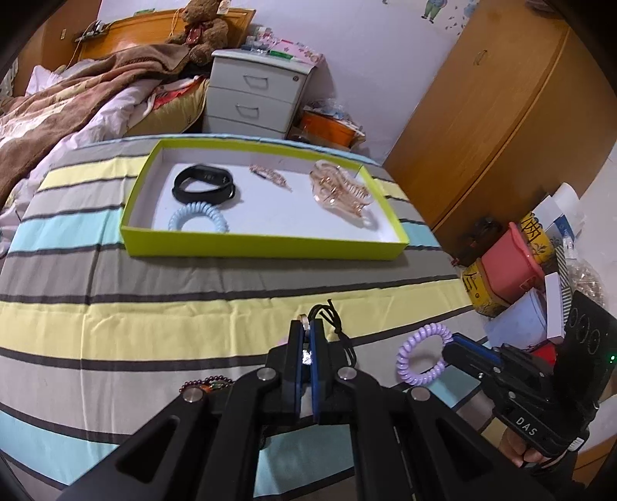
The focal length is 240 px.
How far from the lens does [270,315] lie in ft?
0.586

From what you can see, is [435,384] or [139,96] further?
[139,96]

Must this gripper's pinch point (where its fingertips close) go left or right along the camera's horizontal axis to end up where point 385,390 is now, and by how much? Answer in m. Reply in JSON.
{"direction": "right", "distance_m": 0.028}

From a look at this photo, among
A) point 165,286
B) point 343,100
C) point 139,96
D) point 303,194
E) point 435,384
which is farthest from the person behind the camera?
point 343,100

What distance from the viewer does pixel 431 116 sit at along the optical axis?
86.1 cm

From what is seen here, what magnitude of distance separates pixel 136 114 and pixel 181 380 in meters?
0.780

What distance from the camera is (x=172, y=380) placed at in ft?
0.412

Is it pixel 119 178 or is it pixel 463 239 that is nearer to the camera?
pixel 119 178

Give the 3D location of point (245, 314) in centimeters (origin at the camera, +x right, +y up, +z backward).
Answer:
(-4.5, -3.7, -17.3)

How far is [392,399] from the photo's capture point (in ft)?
0.222

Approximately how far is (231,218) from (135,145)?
0.212 meters

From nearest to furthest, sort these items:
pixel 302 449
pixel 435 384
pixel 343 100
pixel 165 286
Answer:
pixel 302 449
pixel 165 286
pixel 435 384
pixel 343 100

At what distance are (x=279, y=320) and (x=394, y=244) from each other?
13.9 cm

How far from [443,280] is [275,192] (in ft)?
0.813

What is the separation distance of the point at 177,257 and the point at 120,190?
0.397 feet

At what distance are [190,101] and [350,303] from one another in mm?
972

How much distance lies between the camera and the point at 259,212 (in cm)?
23.6

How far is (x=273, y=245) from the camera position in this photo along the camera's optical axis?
192mm

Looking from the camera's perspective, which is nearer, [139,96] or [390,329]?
[390,329]

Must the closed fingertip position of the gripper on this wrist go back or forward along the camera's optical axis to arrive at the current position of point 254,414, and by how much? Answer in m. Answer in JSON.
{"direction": "back", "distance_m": 0.074}

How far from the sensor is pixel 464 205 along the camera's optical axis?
25.59 inches

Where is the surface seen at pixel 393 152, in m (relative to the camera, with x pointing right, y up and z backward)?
(0.542, 0.696, -1.267)

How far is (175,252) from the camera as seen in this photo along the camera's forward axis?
0.561ft

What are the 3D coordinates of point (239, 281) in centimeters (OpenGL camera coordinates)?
(-5.3, -1.3, -18.7)

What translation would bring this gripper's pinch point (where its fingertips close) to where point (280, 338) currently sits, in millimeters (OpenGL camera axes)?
(-18, -20, -41)

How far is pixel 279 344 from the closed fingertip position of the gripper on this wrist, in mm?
48

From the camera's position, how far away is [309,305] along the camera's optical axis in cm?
19.6
